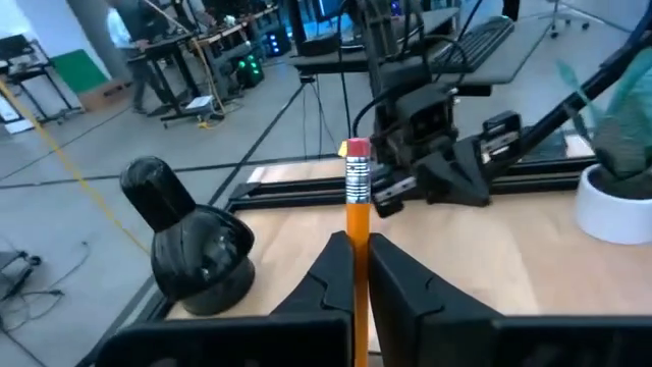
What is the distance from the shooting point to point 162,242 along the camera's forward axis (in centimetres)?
37.7

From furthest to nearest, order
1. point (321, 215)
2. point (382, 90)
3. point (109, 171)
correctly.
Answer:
1. point (109, 171)
2. point (321, 215)
3. point (382, 90)

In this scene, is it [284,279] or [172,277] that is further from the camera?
[284,279]

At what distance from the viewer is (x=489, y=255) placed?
478mm

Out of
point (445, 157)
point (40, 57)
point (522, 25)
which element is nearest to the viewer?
point (445, 157)

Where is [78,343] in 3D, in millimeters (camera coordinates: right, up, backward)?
(-1295, -811, -1693)

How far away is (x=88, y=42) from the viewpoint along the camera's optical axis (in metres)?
5.65

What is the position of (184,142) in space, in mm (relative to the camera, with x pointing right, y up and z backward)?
(-1661, 513, -3801)

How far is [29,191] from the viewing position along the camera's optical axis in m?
3.69

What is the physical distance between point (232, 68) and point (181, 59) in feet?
2.73

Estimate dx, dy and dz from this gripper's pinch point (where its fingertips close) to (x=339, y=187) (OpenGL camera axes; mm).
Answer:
(13, 18, -584)

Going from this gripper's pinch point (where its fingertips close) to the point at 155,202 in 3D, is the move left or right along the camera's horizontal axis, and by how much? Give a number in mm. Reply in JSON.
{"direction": "left", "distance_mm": 202}

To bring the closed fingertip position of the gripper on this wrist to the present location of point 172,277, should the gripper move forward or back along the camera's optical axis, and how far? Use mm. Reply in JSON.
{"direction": "forward", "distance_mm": 264}

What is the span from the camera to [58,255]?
96.46 inches

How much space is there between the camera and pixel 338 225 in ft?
2.01

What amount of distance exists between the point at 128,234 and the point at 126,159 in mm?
1897

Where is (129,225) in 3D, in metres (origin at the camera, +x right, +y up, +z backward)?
(-1.554, -0.306, -2.562)

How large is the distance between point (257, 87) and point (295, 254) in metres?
4.87

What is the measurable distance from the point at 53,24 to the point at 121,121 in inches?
77.41

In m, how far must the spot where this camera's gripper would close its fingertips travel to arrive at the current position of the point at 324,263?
0.03

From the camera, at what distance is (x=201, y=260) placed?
1.234 feet

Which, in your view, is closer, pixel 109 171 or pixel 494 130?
pixel 494 130

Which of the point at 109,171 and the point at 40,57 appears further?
the point at 40,57

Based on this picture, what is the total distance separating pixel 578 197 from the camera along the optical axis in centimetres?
47.5

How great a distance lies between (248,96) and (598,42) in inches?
166.41

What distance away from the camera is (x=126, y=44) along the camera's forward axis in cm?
369.2

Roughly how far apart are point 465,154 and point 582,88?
240mm
